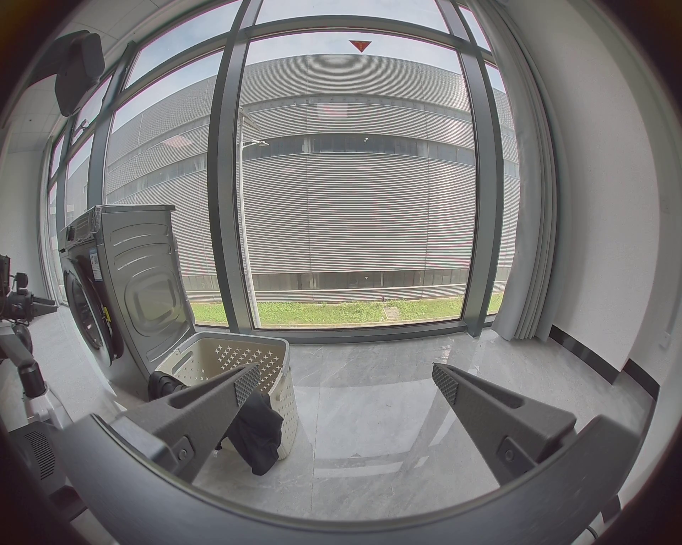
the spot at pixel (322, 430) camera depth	0.541 m
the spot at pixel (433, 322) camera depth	1.152 m
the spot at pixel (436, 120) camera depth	0.801 m
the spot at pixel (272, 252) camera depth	0.990 m
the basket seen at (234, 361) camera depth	0.575 m
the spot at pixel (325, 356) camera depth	0.961 m
